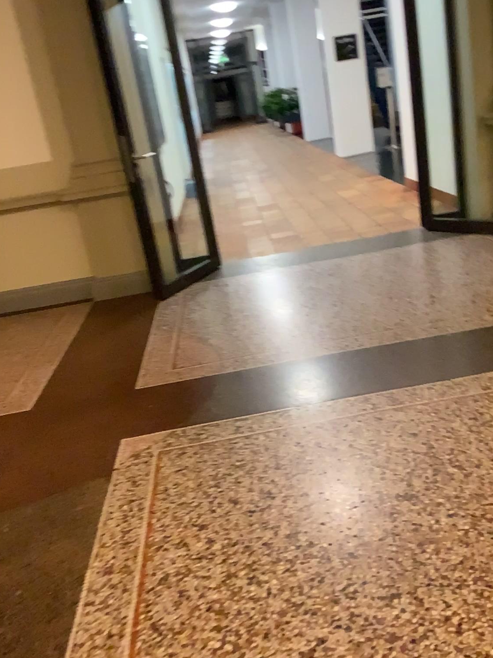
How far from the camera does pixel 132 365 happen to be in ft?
12.9

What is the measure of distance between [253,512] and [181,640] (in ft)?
1.89

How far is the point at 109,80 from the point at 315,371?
8.87 feet

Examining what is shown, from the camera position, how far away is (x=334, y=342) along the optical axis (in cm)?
367

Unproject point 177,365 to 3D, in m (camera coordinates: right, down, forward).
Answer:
(-0.37, 0.20, 3.77)

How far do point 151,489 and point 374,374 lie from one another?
1.18 meters

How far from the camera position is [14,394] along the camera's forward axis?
12.5 feet

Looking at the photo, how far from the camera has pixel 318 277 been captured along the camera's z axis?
4.88 m

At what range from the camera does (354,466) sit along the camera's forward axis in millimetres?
2519

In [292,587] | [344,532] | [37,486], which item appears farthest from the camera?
[37,486]

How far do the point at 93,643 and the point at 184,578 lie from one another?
320 millimetres

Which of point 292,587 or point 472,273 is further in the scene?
point 472,273

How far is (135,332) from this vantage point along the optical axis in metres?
4.53

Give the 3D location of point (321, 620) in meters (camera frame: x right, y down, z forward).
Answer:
(0.20, 0.77, 1.84)

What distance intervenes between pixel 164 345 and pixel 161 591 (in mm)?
2169

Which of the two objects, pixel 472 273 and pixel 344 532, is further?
pixel 472 273

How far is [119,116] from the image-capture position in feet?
15.9

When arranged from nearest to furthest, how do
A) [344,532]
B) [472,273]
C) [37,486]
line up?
1. [344,532]
2. [37,486]
3. [472,273]

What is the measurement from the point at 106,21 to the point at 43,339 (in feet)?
7.23

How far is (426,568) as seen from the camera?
1960 mm

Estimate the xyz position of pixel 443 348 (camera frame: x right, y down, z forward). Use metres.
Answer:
(0.95, 0.10, 3.33)

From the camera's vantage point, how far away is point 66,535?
2.45 meters

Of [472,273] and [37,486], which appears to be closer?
[37,486]
